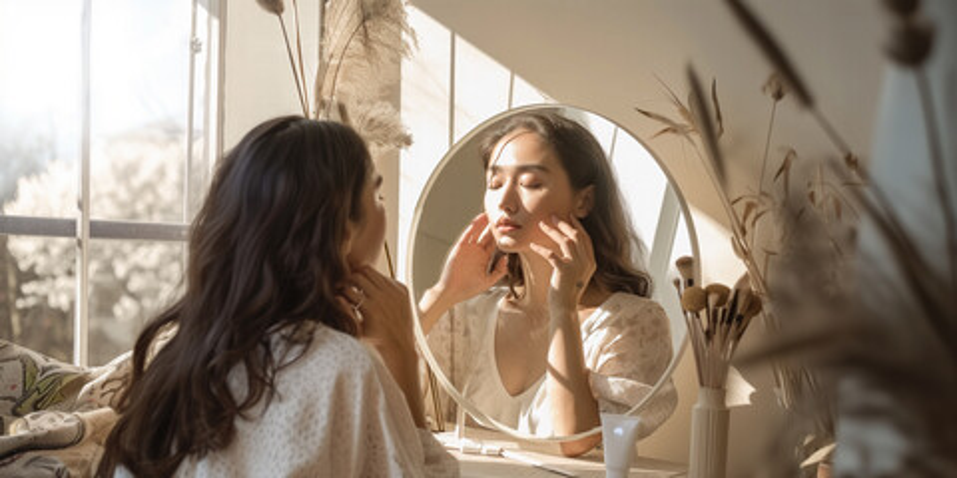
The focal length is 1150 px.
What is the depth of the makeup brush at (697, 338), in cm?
193.2
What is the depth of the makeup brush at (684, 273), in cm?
207.6
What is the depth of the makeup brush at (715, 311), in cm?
190.6
